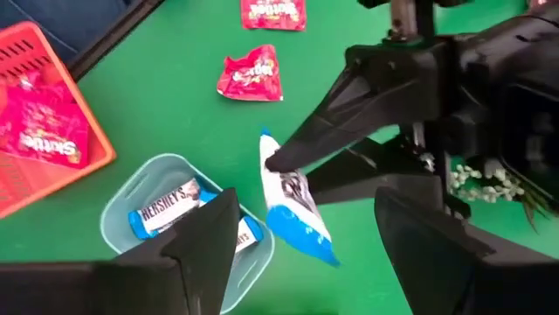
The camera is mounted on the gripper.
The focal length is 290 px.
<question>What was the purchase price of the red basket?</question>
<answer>The photo cannot tell.</answer>
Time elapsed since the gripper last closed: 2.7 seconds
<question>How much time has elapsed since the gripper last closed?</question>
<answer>The elapsed time is 2.7 seconds.</answer>
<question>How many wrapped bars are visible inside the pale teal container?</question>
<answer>There are two wrapped bars visible inside the container.</answer>
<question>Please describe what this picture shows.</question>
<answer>A black robotic gripper holds a blue-and-white wrapped candy bar above a green surface, with a pale teal container of similar bars, a red basket and red Skittles packets nearby.</answer>
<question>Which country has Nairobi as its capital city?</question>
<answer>Kenya.</answer>
